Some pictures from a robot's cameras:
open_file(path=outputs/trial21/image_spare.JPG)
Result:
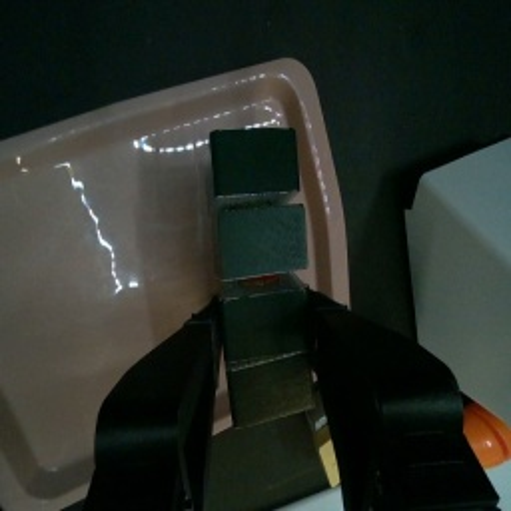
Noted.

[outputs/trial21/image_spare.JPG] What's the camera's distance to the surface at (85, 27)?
Approx. 159 millimetres
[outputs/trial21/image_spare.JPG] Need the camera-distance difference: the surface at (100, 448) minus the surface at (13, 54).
Approx. -86 millimetres
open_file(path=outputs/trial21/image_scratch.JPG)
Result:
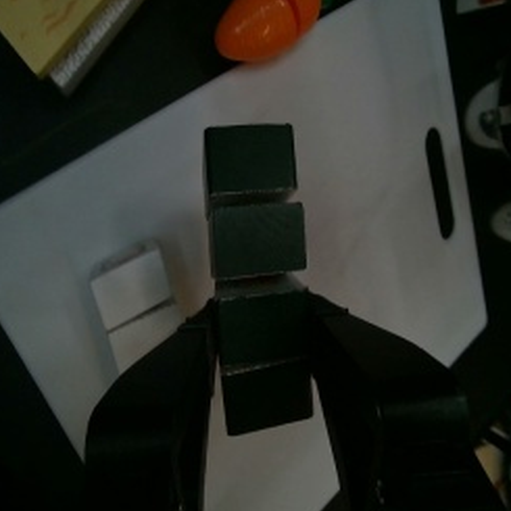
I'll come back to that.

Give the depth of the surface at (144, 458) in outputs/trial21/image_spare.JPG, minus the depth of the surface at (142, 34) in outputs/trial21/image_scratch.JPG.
-130 millimetres
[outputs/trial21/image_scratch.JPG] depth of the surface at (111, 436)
Approx. 69 millimetres
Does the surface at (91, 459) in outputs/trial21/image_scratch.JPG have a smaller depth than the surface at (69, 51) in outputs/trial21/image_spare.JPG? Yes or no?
Yes
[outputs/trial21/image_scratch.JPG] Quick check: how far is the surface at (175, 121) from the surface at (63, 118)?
Approx. 64 millimetres
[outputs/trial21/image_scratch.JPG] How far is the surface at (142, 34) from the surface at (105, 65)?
Approx. 27 millimetres
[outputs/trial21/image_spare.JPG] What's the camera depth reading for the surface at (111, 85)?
Approx. 164 millimetres
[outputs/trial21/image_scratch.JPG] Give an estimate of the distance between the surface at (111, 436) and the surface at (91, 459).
Approx. 5 millimetres
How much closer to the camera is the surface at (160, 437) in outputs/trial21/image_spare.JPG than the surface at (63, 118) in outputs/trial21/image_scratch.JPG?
119 millimetres
